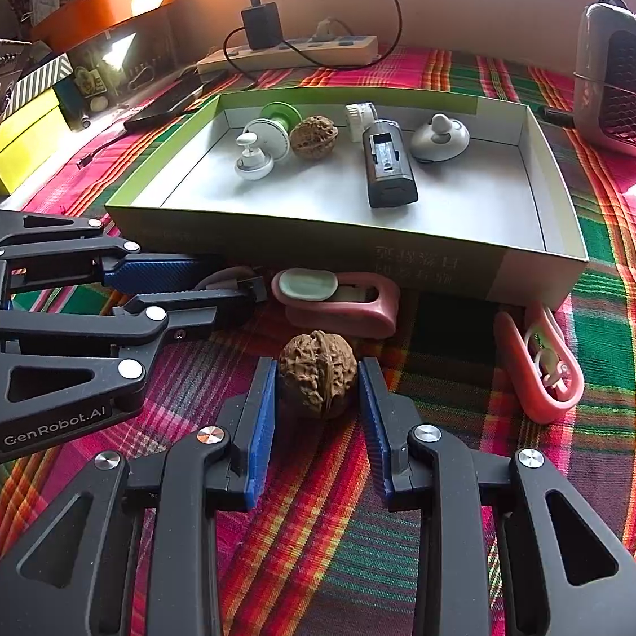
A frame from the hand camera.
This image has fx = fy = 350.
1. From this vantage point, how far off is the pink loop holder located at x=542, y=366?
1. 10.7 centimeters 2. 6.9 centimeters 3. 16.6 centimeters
1.
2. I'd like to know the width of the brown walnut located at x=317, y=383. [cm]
2.6 centimeters
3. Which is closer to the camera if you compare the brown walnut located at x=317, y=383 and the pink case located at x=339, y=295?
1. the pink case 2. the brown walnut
2.
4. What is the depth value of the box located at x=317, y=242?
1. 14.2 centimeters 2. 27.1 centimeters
1.
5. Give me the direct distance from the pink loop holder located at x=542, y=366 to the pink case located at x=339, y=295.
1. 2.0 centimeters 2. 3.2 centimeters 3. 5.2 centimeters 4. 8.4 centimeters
4.
